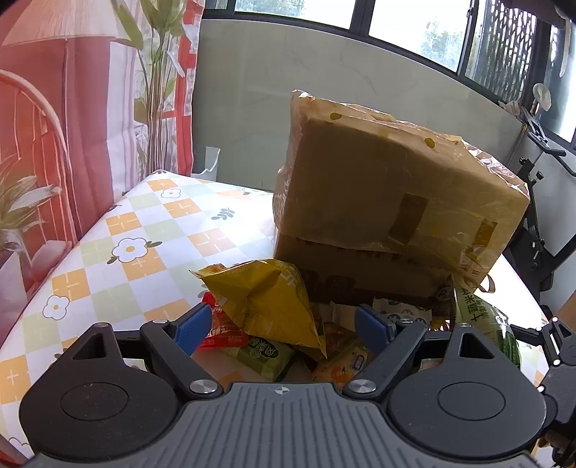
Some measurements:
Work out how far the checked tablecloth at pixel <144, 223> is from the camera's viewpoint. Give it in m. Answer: 0.399 m
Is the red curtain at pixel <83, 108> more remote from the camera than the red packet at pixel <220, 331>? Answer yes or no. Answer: yes
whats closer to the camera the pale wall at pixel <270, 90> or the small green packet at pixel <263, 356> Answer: the small green packet
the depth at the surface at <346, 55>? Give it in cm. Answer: 112.4 cm
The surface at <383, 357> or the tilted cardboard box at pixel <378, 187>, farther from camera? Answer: the tilted cardboard box at pixel <378, 187>
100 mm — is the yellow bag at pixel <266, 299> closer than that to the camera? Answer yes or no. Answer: no
